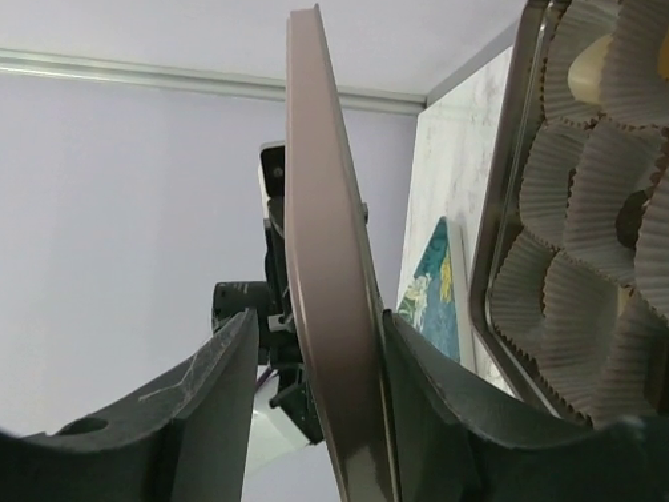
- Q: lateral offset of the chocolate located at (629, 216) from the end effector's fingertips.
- 0.129 m to the right
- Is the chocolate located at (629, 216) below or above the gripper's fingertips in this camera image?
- above
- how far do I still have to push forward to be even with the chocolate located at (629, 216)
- 0.068 m
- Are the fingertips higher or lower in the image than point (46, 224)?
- lower
